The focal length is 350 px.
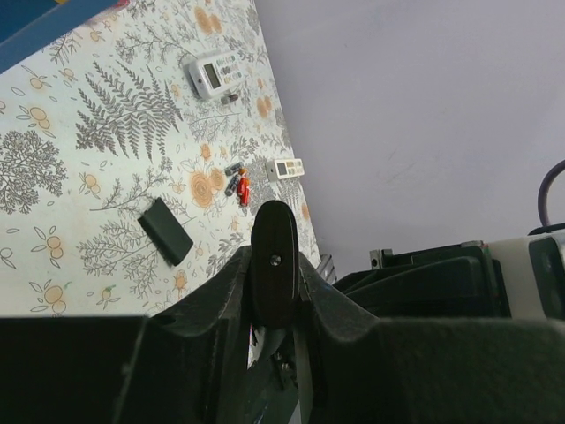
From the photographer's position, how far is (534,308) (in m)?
0.179

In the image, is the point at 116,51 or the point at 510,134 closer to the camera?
the point at 116,51

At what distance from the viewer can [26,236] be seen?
229 mm

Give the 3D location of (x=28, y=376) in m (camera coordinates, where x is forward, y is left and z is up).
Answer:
(0.031, 0.022, -0.014)

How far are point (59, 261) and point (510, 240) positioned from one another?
0.293m

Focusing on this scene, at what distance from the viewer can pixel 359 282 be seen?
0.247 m

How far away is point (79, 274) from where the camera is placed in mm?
258

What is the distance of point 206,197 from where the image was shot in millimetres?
427

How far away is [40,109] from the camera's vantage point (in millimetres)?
253

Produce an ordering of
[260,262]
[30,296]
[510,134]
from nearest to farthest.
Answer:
[260,262] → [30,296] → [510,134]

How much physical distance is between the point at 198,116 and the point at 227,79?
86 mm

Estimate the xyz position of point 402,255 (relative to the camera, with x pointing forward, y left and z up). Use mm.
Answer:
(258, -95, -30)

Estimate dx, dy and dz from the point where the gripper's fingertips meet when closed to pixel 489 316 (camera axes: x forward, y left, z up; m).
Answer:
(0.035, -0.117, -0.037)

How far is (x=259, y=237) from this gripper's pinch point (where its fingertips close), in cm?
4.7

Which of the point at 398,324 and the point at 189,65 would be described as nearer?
the point at 398,324

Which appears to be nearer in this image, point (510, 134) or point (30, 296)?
point (30, 296)

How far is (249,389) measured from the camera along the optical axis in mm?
435

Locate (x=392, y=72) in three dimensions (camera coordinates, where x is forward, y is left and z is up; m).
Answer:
(0.692, -0.235, 0.286)

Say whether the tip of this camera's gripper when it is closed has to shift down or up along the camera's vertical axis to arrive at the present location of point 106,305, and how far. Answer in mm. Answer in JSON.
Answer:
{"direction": "down", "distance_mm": 54}

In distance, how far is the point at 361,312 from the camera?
0.078m

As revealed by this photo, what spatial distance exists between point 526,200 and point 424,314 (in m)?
0.620

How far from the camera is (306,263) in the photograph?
0.395ft

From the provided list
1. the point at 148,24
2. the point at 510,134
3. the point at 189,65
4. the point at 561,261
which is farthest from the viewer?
the point at 510,134

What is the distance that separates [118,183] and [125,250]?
0.060 m

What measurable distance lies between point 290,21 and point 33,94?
62.3 cm

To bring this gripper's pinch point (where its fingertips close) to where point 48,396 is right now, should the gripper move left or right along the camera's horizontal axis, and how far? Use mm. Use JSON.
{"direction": "left", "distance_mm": 18}

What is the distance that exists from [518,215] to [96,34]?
29.81 inches
